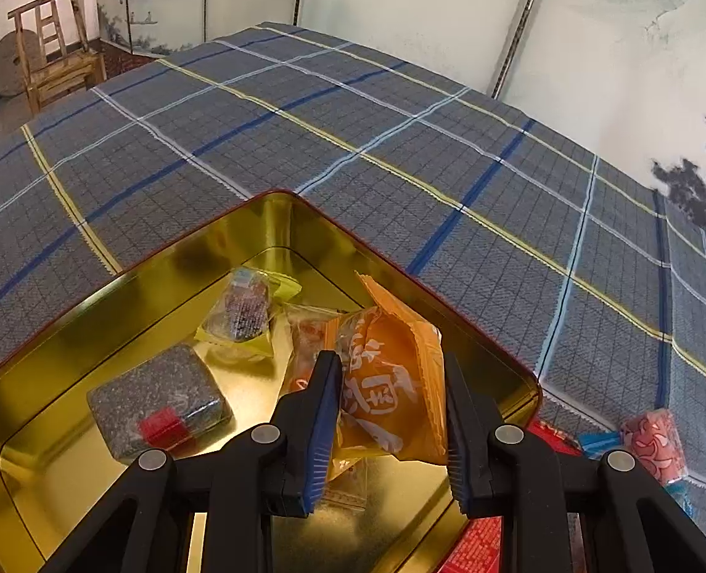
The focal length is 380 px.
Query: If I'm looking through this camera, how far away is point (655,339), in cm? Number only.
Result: 23.7
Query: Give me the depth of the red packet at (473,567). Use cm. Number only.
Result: 12.9
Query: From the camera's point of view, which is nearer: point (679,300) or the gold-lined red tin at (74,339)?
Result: gold-lined red tin at (74,339)
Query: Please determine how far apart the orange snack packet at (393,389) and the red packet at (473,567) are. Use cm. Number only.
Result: 11.3
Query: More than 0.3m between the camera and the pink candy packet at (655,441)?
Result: no
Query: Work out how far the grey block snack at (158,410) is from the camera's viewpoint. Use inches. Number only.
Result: 5.6
